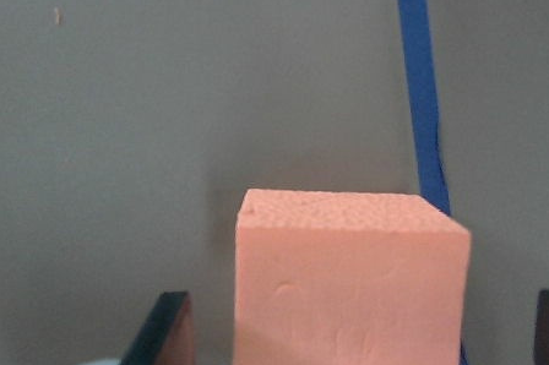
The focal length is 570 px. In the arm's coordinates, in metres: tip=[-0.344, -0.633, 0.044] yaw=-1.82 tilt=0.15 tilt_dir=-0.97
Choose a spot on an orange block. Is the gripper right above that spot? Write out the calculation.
Orange block: pixel (351, 281)
Where the gripper would land: (362, 308)
Error right in the picture ≈ -0.005 m
Error up in the picture ≈ 0.013 m
Picture right, in the arm's axes = (cos(yaw), sin(yaw)) = (cos(-1.82), sin(-1.82)) = (-0.247, -0.969)
Picture up, in the arm's axes = (-sin(yaw), cos(yaw)) = (0.969, -0.247)
Move = error right × picture right + error up × picture up = -0.005 × (-0.247, -0.969) + 0.013 × (0.969, -0.247) = (0.014, 0.002) m
Goal = tip + move = (-0.344, -0.633) + (0.014, 0.002) = (-0.330, -0.631) m
Distance to move = √(0.014² + 0.002²) = 0.014 m
Lined up (within 0.02 m)? 0.014 < 0.02, so yes
